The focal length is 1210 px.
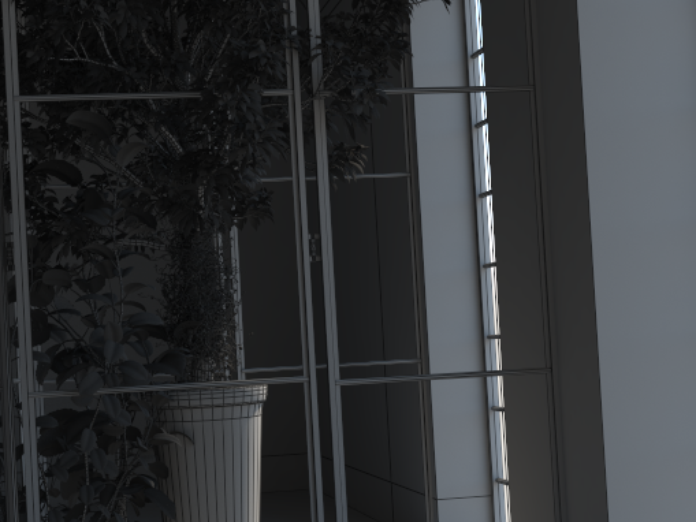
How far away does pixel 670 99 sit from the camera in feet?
15.4

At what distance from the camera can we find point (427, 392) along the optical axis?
287 inches

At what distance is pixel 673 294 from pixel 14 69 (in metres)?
2.61

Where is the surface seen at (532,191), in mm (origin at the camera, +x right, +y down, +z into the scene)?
(753, -281, 5105)

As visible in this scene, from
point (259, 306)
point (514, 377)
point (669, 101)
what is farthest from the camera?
point (259, 306)

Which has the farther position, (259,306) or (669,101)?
(259,306)

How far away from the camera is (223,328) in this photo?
556 cm

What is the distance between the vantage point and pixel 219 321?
5.55 m

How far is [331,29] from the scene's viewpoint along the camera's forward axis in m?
5.53

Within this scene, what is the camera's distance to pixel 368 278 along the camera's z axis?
28.0ft

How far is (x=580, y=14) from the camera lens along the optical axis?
15.2 feet

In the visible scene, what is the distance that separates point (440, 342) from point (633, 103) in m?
2.85

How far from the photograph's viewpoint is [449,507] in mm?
7192

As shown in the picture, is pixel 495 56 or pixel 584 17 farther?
pixel 495 56

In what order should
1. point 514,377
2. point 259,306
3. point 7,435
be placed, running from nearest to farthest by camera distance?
point 7,435, point 514,377, point 259,306

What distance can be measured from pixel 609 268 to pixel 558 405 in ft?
2.10

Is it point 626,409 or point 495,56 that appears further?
point 495,56

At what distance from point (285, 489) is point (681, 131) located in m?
6.55

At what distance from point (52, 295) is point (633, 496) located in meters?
2.65

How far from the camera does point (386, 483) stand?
8.26 metres

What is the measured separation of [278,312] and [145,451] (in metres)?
5.65

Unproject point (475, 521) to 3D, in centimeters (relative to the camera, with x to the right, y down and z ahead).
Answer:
(75, 154, 722)

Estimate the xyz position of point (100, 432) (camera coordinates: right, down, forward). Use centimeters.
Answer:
(-113, 79, 545)
